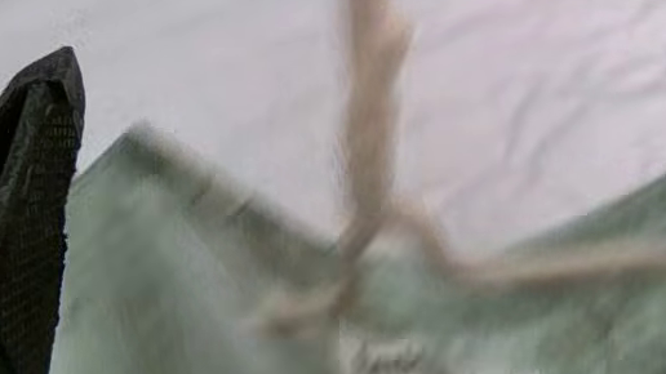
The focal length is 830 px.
Question: Less than 40 centimetres from the camera: is that where the spot at pixel (223, 143) is? Answer yes or no.
Answer: No.

Question: Could you work out the distance between the spot at pixel (336, 125) and the spot at pixel (538, 165) in cm? Leave out the unit.
Answer: 15.2

Question: How much is the distance from the spot at pixel (312, 106) to the spot at pixel (223, 143) in cm? Leave out the unit.
Answer: 7.4

